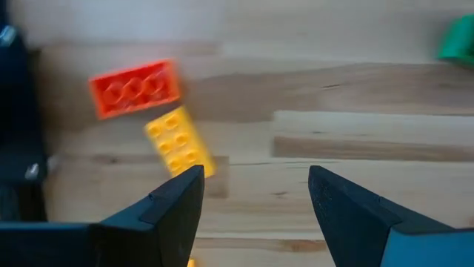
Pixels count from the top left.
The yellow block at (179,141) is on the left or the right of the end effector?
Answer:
left
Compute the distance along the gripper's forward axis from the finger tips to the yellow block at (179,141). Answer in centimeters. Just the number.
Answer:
9.0
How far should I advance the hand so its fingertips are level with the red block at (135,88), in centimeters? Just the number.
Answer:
9.5
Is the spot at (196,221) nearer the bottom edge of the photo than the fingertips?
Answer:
yes
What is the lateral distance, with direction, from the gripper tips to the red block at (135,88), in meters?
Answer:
left: 0.093
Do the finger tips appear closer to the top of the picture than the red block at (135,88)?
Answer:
no
